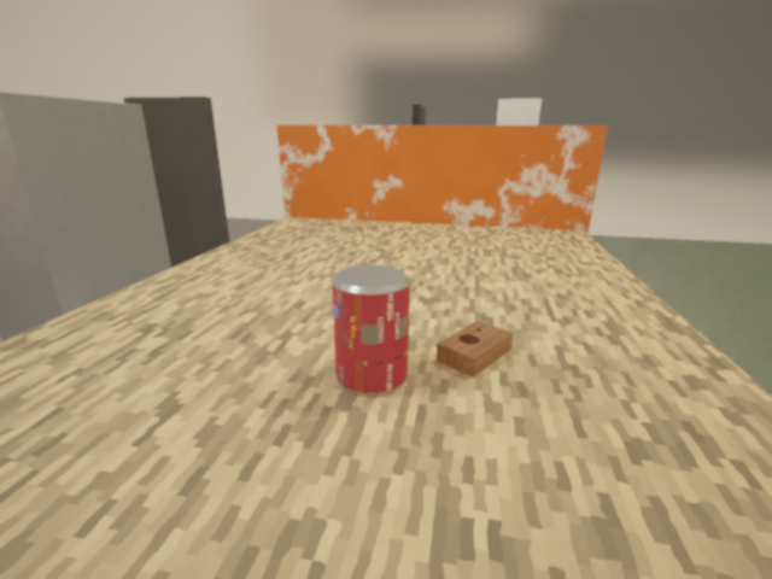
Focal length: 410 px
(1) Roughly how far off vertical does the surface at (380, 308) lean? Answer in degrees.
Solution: around 0 degrees
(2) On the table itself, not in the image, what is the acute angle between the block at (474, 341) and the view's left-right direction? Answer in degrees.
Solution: around 47 degrees
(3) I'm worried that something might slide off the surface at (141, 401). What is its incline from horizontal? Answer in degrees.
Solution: around 0 degrees
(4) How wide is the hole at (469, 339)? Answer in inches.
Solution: around 1 inch
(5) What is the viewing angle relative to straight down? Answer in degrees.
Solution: around 69 degrees
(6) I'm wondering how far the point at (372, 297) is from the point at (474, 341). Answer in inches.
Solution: around 7 inches
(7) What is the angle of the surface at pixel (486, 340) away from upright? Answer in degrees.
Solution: around 90 degrees
